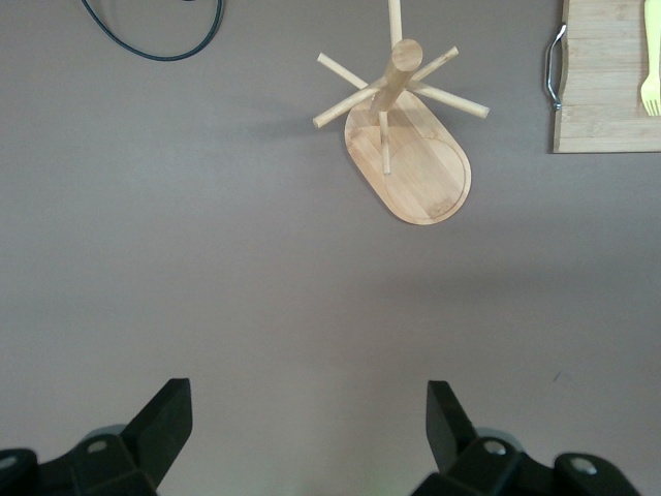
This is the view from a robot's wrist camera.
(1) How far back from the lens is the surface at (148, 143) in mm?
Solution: Roughly 600 mm.
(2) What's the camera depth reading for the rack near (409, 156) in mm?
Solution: Roughly 590 mm.
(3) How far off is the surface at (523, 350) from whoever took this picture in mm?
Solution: Roughly 646 mm.
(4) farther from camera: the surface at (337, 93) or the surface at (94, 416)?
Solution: The surface at (94, 416).
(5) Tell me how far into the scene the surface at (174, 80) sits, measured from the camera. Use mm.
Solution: Roughly 585 mm.
